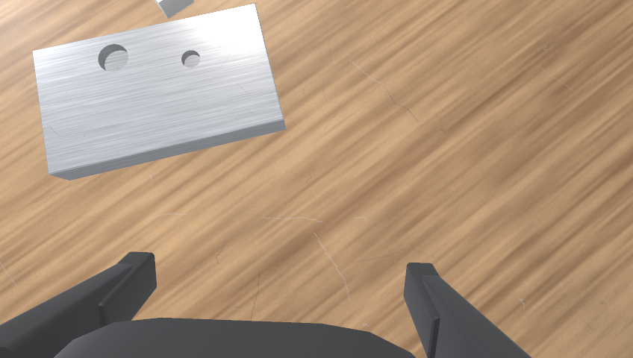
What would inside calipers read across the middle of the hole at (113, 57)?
Around 1.4 centimetres.

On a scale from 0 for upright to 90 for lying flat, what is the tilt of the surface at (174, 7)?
Around 0°.

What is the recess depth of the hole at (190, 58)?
Around 0.4 centimetres.

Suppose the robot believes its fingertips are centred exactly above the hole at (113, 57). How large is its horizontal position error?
Around 12.4 centimetres.

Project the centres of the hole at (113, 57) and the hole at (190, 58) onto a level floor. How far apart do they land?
Around 3.5 centimetres.

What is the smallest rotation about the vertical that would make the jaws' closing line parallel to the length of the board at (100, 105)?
Around 16°.

